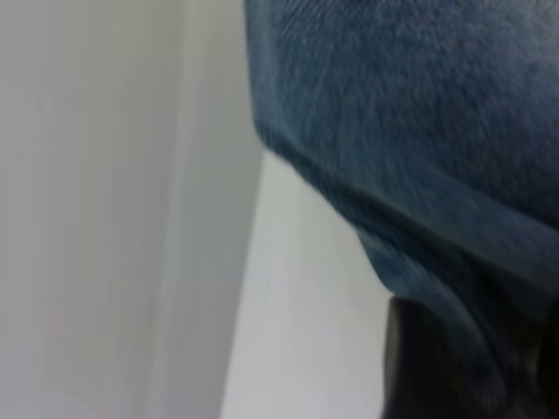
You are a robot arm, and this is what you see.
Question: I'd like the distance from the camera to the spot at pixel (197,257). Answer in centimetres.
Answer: approx. 34.4 cm

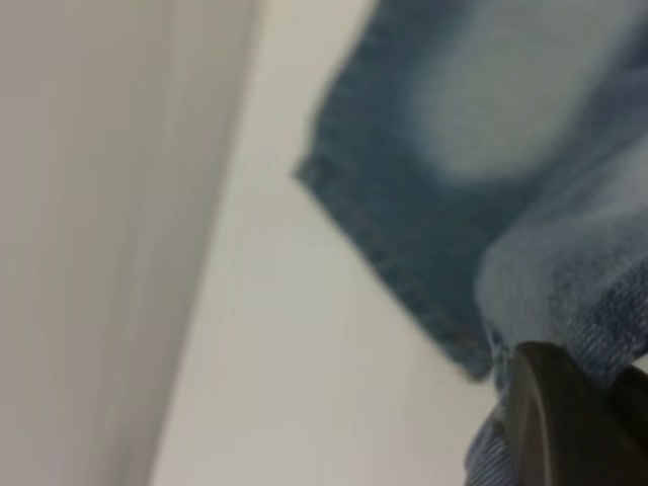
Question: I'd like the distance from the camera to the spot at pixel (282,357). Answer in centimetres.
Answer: approx. 44.6 cm

